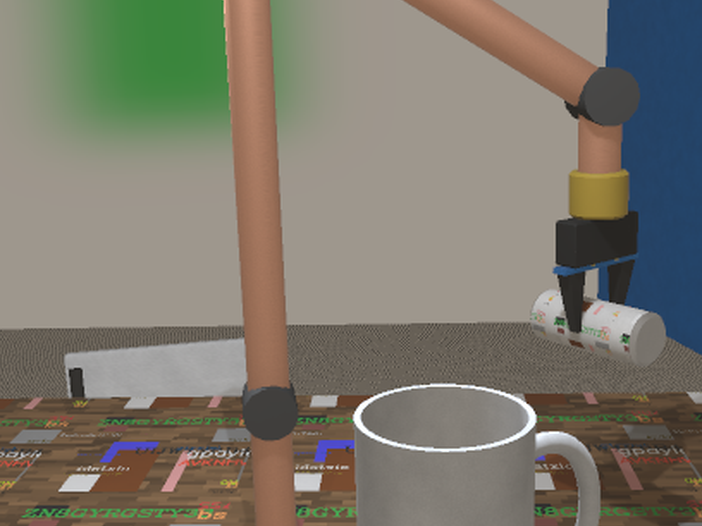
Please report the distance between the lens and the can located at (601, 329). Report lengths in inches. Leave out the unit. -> 36.2
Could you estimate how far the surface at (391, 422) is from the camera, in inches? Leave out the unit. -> 17.4
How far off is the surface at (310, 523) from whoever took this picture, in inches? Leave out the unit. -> 43.3
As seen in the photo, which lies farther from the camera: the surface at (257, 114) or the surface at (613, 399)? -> surface at (613, 399)
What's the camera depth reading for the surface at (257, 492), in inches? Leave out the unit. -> 37.1
